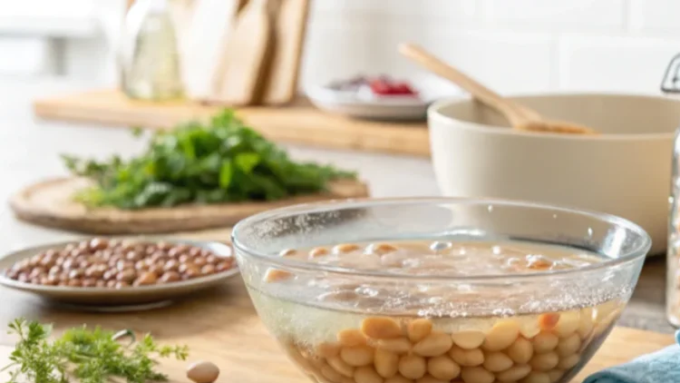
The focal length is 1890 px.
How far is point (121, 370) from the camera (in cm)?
114.0
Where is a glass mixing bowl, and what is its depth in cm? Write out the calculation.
Position in the image: (436, 313)
Opposite edges: (250, 294), (622, 306)
Size in the image = sqrt((622 - 250)^2 + (306 - 294)^2) = 372 px
Physical size ≈ 20.6 cm
Distance = focal length * physical size / size in the image = 1890 * 20.6 / 372 = 104.7 cm
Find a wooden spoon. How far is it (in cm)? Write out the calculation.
Position in the image: (490, 96)
Opposite edges: (399, 46), (594, 133)
Size in the image = sqrt((594 - 399)^2 + (133 - 46)^2) = 214 px
Physical size ≈ 16.5 cm
Distance = focal length * physical size / size in the image = 1890 * 16.5 / 214 = 145.7 cm
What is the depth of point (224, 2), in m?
2.05
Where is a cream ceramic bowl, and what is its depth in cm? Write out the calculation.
Position in the image: (564, 157)
Opposite edges: (432, 144), (669, 162)
Size in the image = sqrt((669 - 432)^2 + (162 - 144)^2) = 238 px
Physical size ≈ 17.2 cm
Distance = focal length * physical size / size in the image = 1890 * 17.2 / 238 = 136.6 cm
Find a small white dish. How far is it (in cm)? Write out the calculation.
Position in the image: (383, 103)
Opposite edges: (314, 103), (461, 93)
Size in the image = sqrt((461 - 314)^2 + (103 - 93)^2) = 147 px
Physical size ≈ 14.9 cm
Distance = focal length * physical size / size in the image = 1890 * 14.9 / 147 = 191.6 cm
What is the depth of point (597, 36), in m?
2.26
